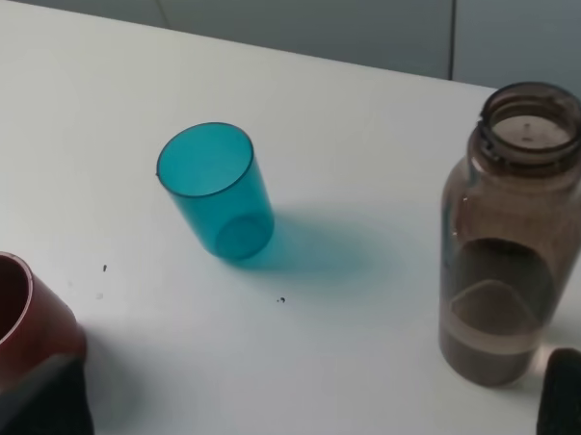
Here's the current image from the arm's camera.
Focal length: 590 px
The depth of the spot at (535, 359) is 15.4 in.
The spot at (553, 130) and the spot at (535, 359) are 8.5 in apart.
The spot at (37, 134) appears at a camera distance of 23.0 in.
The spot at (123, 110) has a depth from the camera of 23.1 in.
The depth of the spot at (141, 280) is 18.9 in.
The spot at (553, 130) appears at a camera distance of 9.0 in.
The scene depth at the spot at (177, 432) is 16.0 in.
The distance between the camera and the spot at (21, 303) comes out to 16.6 in.
